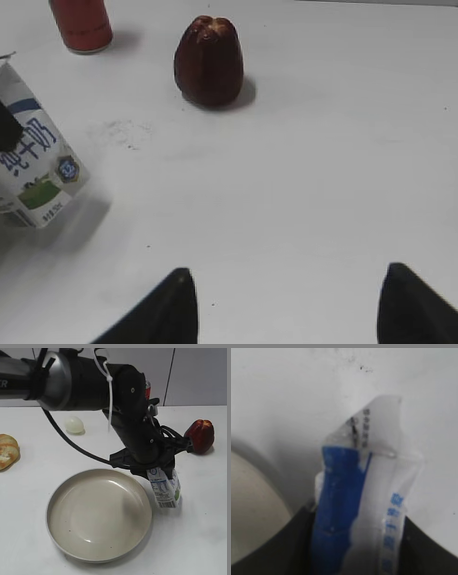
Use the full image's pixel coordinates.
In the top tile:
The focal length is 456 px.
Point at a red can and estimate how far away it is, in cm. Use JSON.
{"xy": [82, 22], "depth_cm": 52.0}
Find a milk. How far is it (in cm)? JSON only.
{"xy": [32, 159], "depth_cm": 32.9}
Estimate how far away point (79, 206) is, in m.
0.403
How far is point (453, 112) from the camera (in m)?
0.471
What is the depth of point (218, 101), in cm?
46.6
